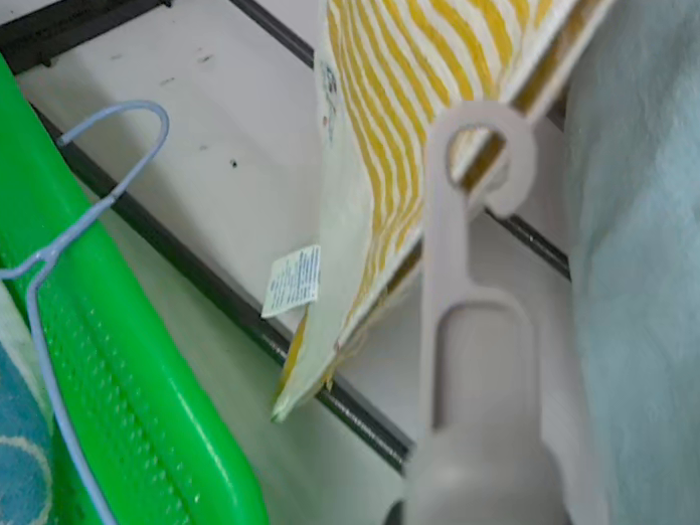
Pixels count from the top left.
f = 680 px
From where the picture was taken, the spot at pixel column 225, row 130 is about 51.5 centimeters away.
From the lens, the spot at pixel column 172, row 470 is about 32.9 centimeters away.
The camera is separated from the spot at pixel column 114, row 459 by 38.0 centimeters.
